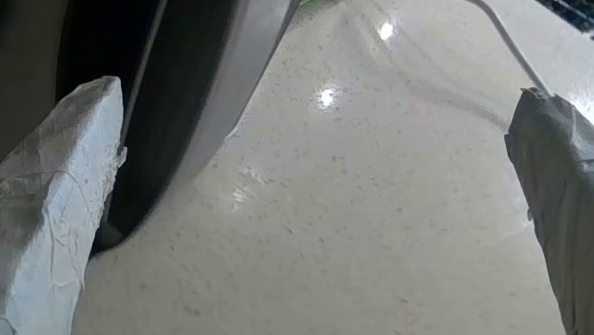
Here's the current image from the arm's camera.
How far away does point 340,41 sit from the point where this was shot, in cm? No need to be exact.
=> 49
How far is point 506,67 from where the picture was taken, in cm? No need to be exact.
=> 58
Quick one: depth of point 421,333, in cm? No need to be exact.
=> 36
